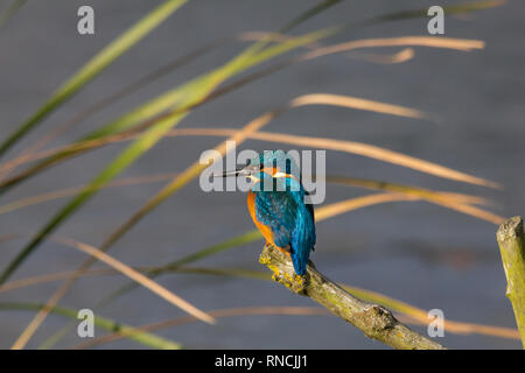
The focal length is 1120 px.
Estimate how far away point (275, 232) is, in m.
1.25
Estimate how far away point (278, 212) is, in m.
1.26
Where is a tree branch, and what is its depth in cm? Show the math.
Pixel: (345, 304)
Edge pixels: (261, 255), (443, 349)
Apparent size = sqrt((443 - 261)**2 + (349 - 255)**2) = 205 px
True size ~ 20.5 cm
Depth = focal length * true size / apparent size = 1120 * 20.5 / 205 = 112.0 cm
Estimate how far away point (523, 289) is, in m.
1.05
